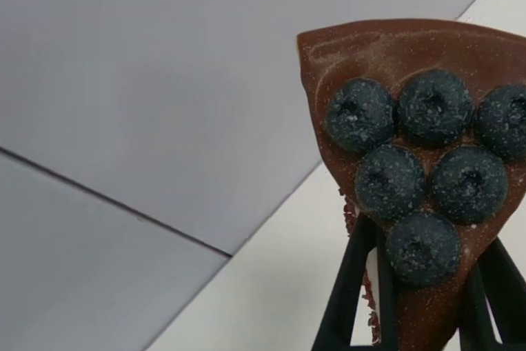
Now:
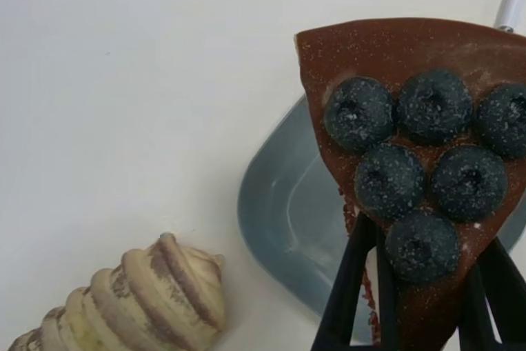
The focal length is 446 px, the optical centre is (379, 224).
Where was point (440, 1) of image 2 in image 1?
out of view
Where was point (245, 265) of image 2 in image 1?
out of view
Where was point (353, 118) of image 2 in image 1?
moved
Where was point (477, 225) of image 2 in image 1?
on the gripper
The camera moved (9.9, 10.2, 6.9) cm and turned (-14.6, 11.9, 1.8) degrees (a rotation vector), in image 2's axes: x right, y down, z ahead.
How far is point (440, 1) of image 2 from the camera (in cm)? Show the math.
Match in image 1: out of view, so can't triangulate
Depth by eye ≈ 26.1 cm
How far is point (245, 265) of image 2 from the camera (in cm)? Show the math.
Match in image 1: out of view, so can't triangulate
Depth by eye ≈ 25.4 cm
